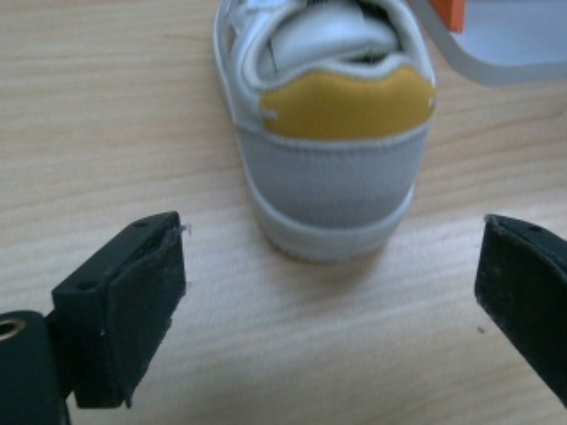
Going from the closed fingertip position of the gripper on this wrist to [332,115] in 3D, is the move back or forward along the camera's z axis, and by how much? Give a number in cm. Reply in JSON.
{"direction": "back", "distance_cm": 1.8}

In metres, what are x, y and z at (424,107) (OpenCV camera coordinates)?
(0.037, -0.028, 0.100)

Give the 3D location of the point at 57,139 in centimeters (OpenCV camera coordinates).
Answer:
(-9.8, -3.2, 16.8)

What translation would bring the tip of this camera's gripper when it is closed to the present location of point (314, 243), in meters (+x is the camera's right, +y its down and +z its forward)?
(-0.003, 0.004, 0.015)

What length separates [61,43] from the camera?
0.662 feet

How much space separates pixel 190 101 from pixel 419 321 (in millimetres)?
138

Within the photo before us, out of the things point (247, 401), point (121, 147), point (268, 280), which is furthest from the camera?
point (121, 147)

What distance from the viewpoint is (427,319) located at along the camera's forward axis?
132 mm

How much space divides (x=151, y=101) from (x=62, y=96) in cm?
4.1

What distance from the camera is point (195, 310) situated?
13.1 cm

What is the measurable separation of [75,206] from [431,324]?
140 millimetres

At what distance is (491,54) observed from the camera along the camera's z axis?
19.6 centimetres

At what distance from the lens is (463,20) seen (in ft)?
0.66

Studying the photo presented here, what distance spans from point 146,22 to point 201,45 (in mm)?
38

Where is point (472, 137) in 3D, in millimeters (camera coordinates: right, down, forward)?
(89, -36, 179)

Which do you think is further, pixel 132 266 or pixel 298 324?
pixel 298 324

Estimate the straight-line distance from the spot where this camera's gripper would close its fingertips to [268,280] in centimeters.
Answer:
3.6

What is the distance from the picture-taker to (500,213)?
15.6 cm

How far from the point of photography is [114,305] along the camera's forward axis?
0.07 m

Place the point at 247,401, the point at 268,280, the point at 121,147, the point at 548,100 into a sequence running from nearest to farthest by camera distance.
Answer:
1. the point at 247,401
2. the point at 268,280
3. the point at 121,147
4. the point at 548,100

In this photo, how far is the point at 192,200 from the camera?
153 mm

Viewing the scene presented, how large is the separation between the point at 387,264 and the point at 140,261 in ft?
0.31

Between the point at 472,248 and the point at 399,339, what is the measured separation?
0.05 m

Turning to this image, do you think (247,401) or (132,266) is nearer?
(132,266)

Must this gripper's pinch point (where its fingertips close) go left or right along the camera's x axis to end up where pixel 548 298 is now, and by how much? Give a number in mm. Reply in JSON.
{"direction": "right", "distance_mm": 37}

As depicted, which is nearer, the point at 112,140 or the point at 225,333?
the point at 225,333

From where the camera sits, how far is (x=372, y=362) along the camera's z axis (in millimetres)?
124
